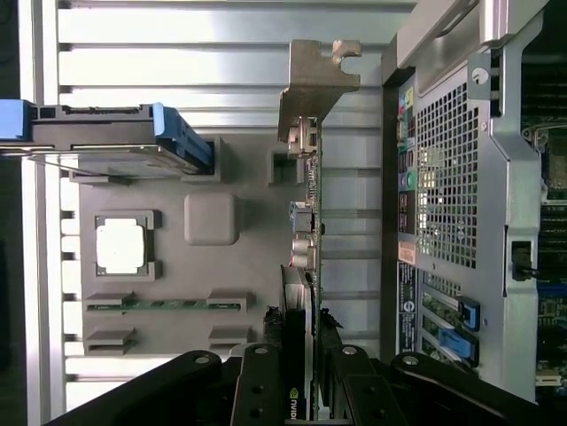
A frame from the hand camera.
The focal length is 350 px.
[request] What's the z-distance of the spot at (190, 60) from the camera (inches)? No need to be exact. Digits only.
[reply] 13
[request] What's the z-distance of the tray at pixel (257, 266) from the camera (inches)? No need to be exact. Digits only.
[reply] 13
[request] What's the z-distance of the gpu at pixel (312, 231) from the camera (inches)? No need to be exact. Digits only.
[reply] 6
